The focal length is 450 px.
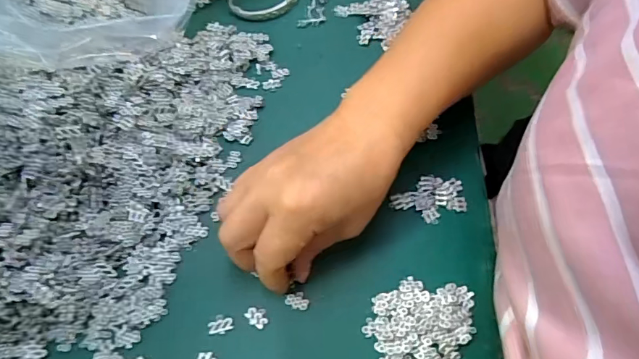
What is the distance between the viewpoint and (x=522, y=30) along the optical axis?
0.287 meters

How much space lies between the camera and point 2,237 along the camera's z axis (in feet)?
0.908

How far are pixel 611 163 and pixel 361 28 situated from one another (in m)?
0.251

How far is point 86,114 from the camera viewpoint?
31.0 centimetres

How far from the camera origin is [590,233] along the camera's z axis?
0.201 m

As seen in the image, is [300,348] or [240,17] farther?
[240,17]

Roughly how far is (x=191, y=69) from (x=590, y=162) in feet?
0.938

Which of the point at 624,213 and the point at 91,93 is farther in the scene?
the point at 91,93

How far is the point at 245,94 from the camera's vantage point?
1.203 feet

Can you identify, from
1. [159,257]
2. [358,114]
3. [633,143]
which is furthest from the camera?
[159,257]

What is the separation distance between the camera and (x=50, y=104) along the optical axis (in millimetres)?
303

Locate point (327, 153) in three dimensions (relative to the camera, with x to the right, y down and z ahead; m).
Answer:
(0.005, -0.015, 0.259)

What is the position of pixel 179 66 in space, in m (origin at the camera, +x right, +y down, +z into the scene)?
(-0.111, -0.089, 0.357)

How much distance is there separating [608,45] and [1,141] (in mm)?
348

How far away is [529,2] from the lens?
10.94 inches

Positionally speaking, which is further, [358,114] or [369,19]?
[369,19]

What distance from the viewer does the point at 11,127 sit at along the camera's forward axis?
0.293 m

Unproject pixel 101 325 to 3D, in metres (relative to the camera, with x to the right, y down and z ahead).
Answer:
(-0.137, 0.092, 0.284)

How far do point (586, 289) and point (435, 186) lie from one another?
0.462ft

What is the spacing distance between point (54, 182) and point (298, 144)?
0.162 metres

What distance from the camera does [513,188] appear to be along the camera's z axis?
0.253 m

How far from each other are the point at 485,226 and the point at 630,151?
134 mm

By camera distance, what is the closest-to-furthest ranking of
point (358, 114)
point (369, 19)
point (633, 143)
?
point (633, 143), point (358, 114), point (369, 19)
